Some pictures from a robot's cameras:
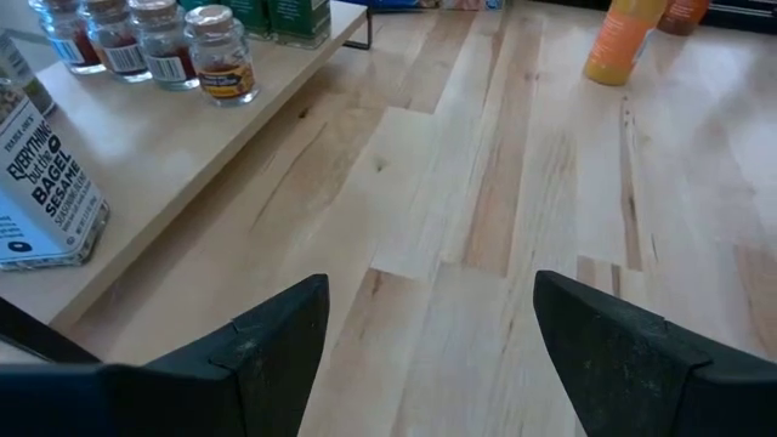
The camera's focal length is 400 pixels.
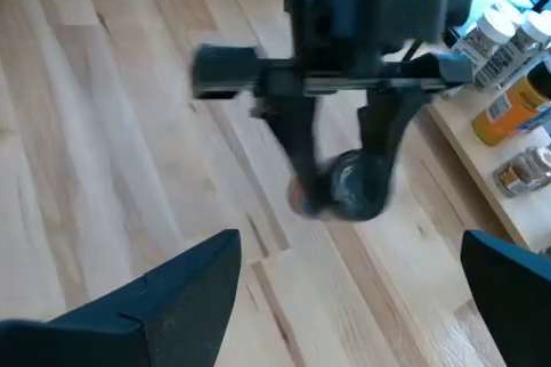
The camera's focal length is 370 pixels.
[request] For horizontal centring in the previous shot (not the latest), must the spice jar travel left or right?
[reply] right
